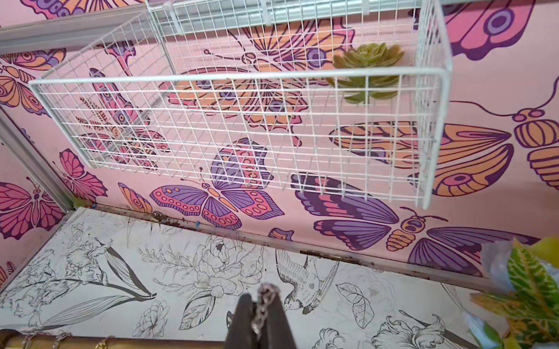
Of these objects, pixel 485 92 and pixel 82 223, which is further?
pixel 82 223

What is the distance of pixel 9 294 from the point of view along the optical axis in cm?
55.8

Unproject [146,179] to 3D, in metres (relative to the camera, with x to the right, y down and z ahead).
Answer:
(-0.282, 0.009, 0.588)

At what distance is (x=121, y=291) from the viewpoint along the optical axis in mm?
530

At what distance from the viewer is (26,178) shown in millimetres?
647

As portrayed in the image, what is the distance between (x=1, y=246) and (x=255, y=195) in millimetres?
606

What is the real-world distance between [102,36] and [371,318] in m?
0.509

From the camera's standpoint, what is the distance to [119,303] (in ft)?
1.693

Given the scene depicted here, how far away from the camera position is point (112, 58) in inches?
15.68

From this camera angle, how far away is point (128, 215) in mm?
676

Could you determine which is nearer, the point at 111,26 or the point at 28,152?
the point at 111,26

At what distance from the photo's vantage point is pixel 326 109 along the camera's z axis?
0.362 meters

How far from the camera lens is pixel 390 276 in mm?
483

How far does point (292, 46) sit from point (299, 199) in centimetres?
24.3

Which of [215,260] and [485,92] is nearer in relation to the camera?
[485,92]

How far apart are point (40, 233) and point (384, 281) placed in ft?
2.612

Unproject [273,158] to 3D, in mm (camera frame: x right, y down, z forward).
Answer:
(-12, -24, 445)

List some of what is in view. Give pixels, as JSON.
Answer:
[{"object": "necklace", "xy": [261, 307]}]
